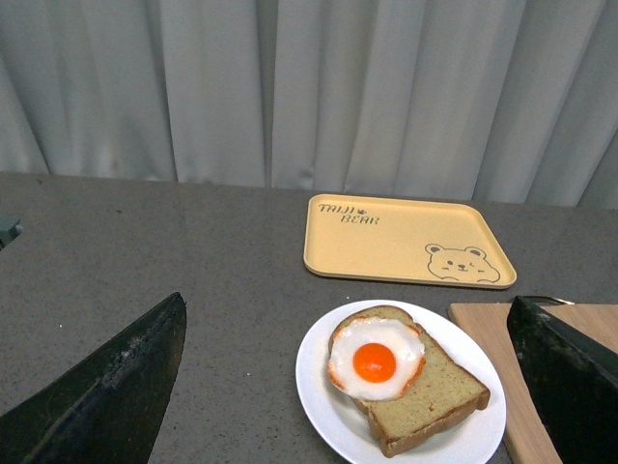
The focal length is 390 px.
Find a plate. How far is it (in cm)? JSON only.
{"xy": [473, 440], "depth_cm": 33.4}
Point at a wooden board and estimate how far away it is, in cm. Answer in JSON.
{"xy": [481, 321], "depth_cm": 47.0}
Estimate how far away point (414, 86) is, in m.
0.641
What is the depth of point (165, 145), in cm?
73.0
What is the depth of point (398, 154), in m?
0.707
